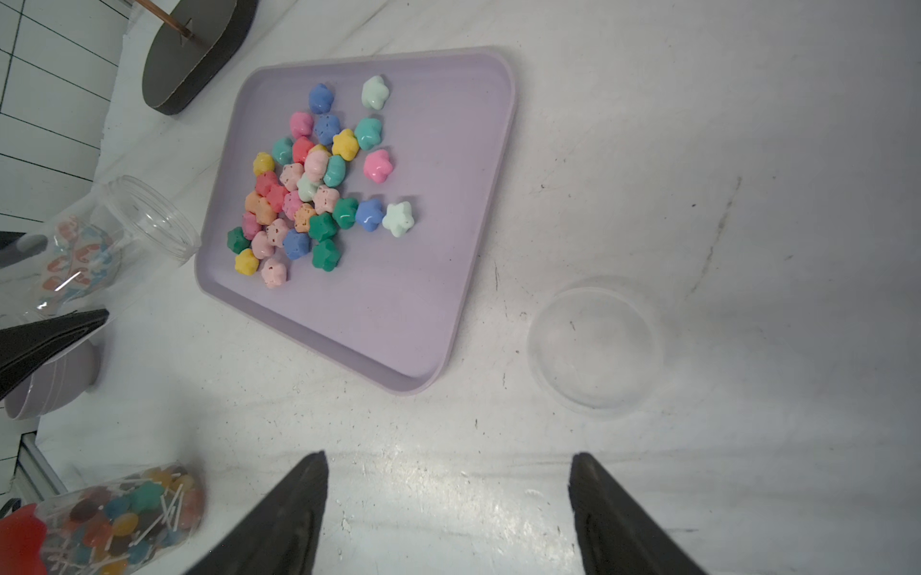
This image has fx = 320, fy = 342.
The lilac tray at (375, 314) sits 16.0cm from the gripper's fingertips.
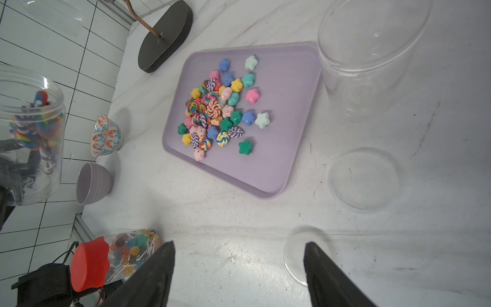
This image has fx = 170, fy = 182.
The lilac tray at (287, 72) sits 25.7cm from the gripper's fingertips.
